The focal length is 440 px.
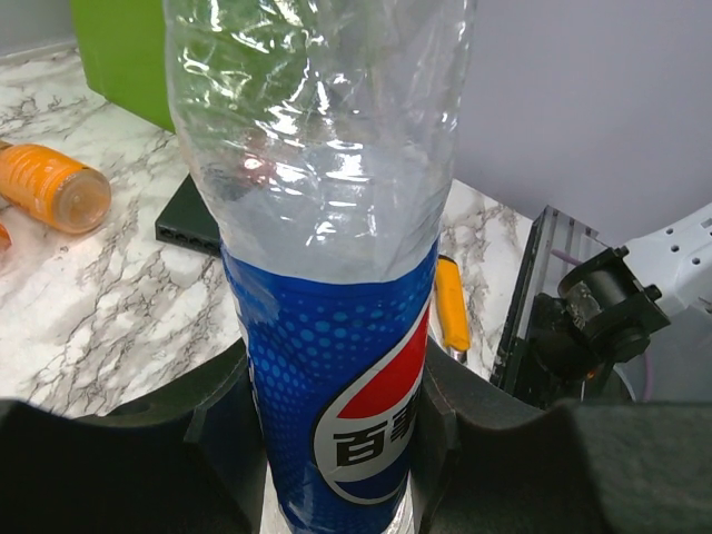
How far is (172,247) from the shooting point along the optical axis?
0.442 metres

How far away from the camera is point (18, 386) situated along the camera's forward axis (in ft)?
1.044

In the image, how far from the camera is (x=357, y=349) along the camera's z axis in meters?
0.079

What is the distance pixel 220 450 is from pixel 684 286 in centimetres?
39.7

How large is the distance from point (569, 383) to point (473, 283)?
15.7 centimetres

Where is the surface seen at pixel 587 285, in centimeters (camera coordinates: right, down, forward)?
(21.0, 1.2, 39.8)

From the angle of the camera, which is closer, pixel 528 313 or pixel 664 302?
pixel 664 302

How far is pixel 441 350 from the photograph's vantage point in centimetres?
11.0

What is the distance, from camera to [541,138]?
0.644m

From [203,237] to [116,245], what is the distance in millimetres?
84

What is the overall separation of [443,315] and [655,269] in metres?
0.201

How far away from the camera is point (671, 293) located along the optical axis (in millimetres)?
354

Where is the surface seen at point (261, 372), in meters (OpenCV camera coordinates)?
(-0.020, 0.021, 0.090)

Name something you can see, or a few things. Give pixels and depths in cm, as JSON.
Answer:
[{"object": "label", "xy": [339, 412], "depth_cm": 8.7}]

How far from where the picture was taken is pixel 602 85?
1.873ft

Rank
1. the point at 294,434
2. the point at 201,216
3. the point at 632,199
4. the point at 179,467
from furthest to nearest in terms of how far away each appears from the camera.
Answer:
1. the point at 632,199
2. the point at 201,216
3. the point at 294,434
4. the point at 179,467

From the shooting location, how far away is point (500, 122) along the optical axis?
25.77 inches

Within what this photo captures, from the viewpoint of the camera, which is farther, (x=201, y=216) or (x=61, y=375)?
(x=201, y=216)
